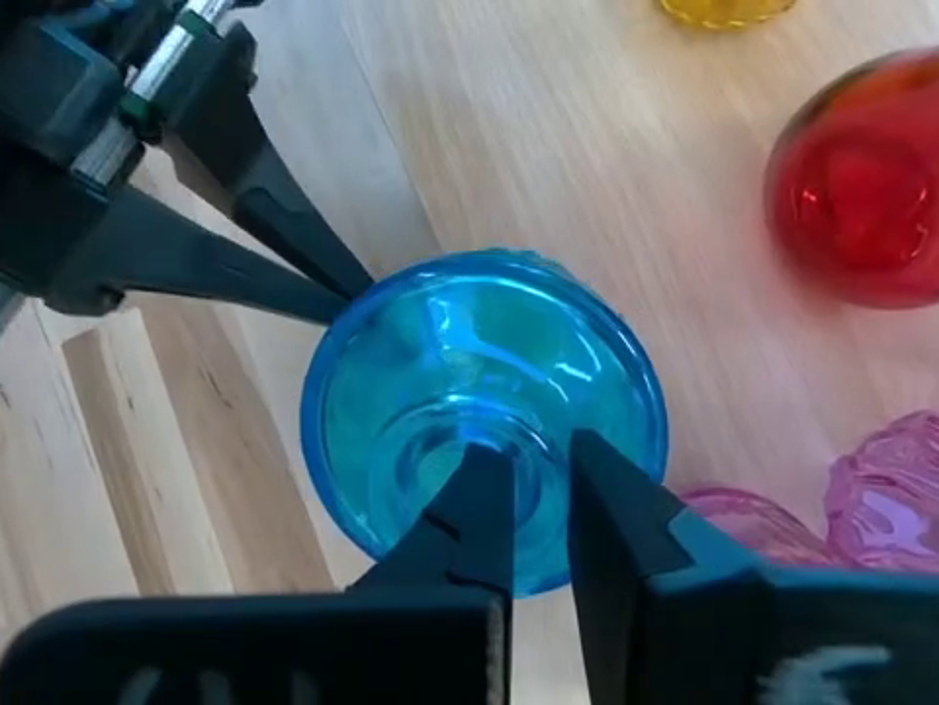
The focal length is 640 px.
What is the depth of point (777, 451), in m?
0.20
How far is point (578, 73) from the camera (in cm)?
21.8
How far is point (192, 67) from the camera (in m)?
0.14
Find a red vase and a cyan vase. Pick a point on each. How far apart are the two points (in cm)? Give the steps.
Red vase: pixel (902, 177), depth ≈ 14.5 cm
Cyan vase: pixel (482, 410), depth ≈ 11.2 cm
Offset across the image ≈ 11.0 cm
Depth offset = 14.5 − 11.2 = 3.3 cm
Total distance = √(offset across the image² + depth offset²) = √(11.0² + 3.3²) = 11.5 cm
